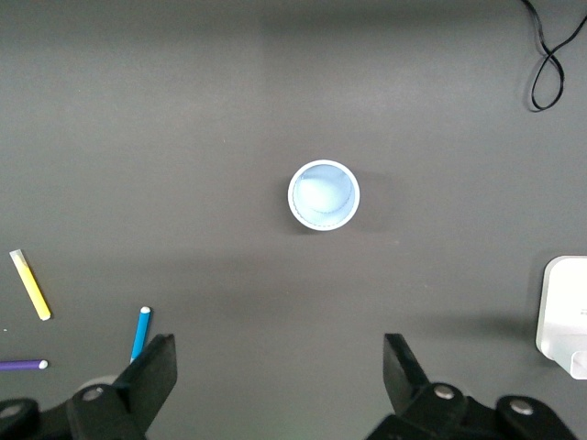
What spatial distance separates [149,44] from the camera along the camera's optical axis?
1.733ft

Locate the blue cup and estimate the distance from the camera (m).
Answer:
(323, 194), 0.539 m

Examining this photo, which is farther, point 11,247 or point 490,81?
point 11,247

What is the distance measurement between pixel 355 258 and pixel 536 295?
28.8 cm

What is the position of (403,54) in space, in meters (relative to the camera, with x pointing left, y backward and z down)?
(-0.152, -0.501, -0.237)

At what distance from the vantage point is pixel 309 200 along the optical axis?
540 mm

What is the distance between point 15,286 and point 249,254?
0.436 meters

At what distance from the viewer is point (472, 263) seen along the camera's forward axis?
1.806 feet

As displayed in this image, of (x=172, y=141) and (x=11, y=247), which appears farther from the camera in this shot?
(x=11, y=247)

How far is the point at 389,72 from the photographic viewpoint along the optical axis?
1.664 ft

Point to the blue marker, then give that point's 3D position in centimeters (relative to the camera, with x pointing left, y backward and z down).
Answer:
(140,333), at (27.1, -61.6, 19.5)

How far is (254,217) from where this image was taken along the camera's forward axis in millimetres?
566

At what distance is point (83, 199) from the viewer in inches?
23.07

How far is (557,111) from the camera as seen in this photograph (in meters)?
0.498

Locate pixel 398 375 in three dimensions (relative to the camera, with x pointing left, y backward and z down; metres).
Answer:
(-0.036, -0.124, 0.054)

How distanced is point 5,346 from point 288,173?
0.622 m

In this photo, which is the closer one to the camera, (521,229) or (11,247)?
(521,229)

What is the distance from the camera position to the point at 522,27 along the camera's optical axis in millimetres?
482
